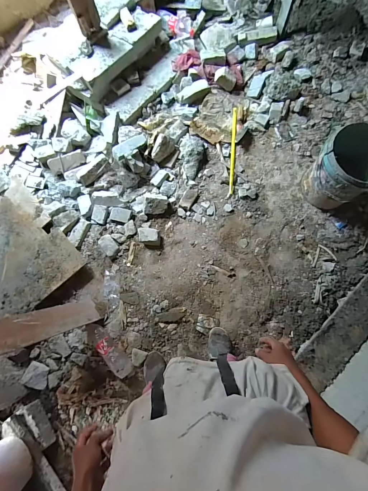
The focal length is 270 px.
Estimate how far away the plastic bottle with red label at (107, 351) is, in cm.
134.1
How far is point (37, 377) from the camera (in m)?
1.310
